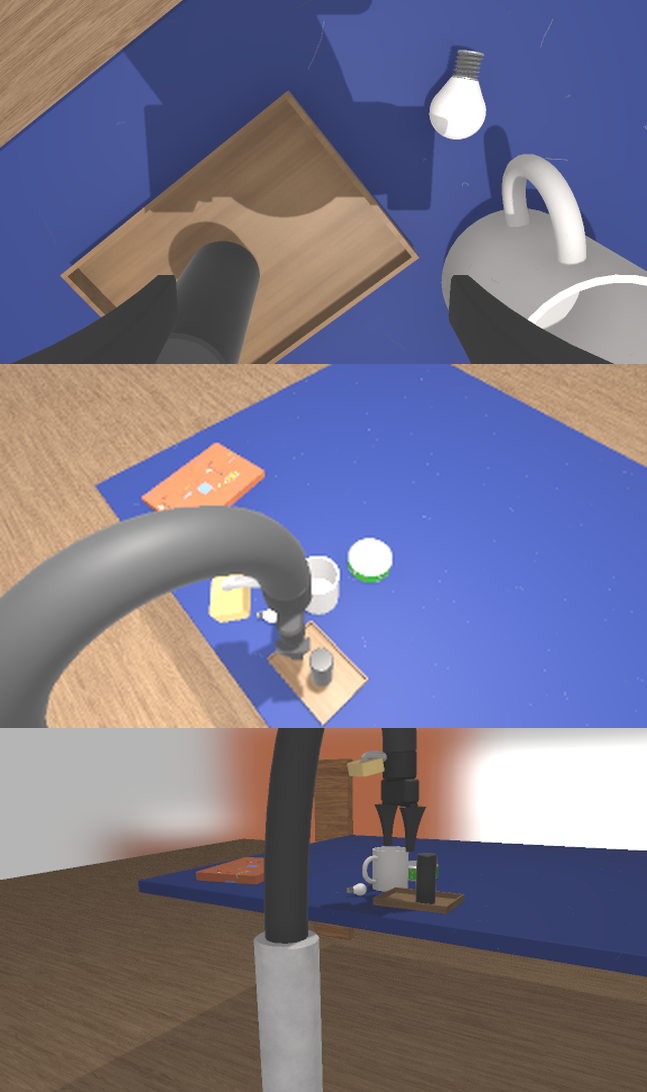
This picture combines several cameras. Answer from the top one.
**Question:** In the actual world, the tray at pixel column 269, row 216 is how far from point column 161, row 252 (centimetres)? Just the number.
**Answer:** 5.7

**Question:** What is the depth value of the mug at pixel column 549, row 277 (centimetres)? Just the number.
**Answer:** 17.3

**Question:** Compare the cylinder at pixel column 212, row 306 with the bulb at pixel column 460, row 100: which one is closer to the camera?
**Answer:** cylinder

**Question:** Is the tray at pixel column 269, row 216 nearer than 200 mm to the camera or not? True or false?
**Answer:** false

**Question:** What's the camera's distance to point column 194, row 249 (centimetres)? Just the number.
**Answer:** 24.1

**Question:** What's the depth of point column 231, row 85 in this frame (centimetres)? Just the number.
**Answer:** 22.7

